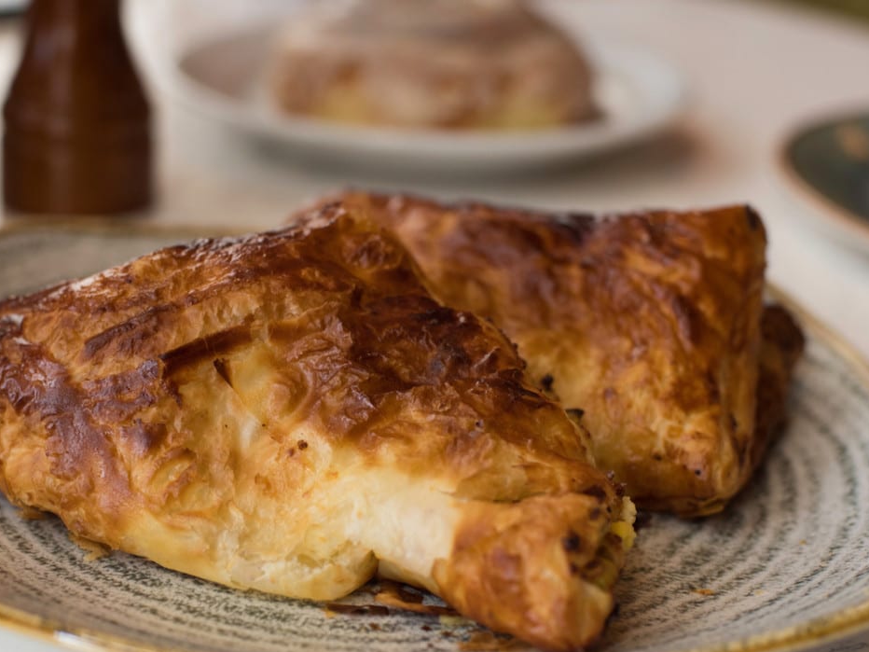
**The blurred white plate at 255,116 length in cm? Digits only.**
16.5

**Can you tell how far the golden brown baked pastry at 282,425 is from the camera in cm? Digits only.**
44.1

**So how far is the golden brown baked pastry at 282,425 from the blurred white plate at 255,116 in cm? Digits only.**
23.8

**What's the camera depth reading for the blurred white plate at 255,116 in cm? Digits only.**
66.0

